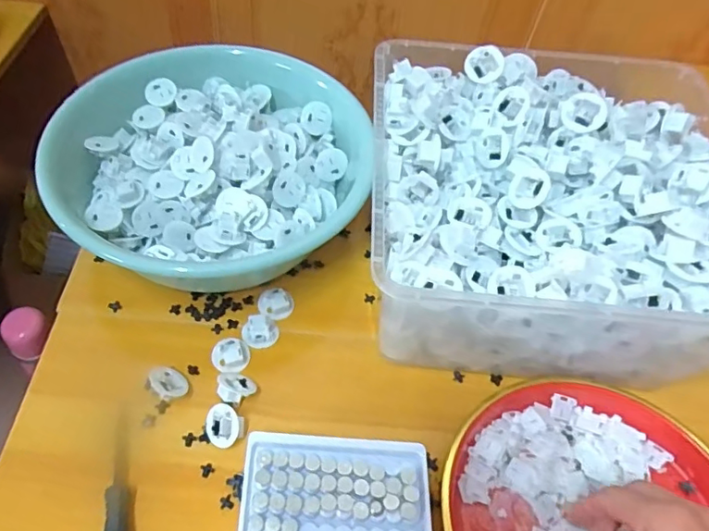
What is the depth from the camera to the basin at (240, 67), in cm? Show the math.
Opposite edges: (35, 166), (371, 166)
Real size across the line of sight ≈ 33.8 cm
Size in pixels = 371 − 35 = 336 px
Focal length ≈ 550 px
Depth = focal length × real size ÷ size in pixels = 550 × 33.8 ÷ 336 = 55.3 cm
